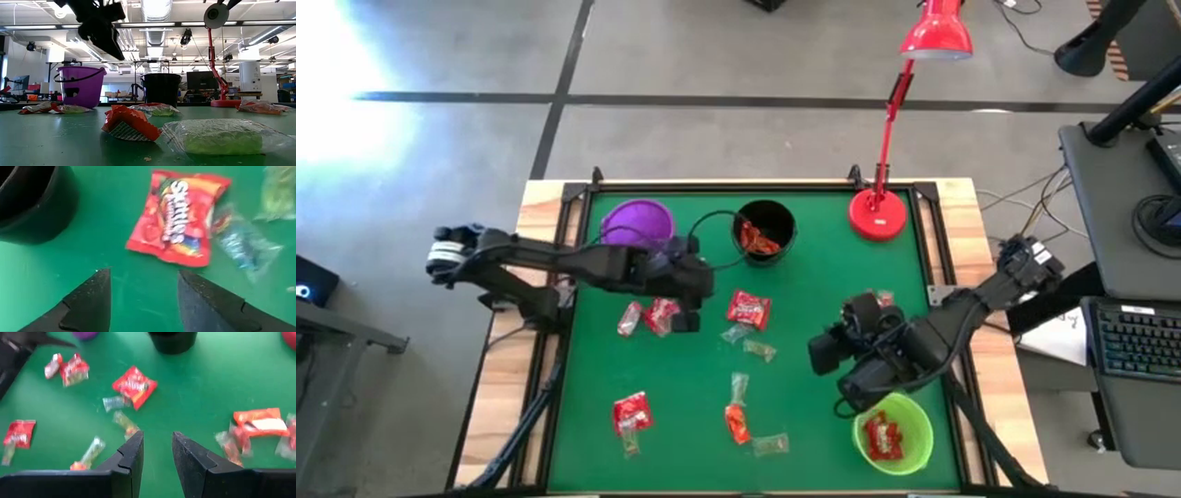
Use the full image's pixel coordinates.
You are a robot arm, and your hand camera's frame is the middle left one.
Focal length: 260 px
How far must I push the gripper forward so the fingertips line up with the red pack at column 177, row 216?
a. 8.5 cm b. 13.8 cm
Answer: b. 13.8 cm
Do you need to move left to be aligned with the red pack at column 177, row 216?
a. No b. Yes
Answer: a. No
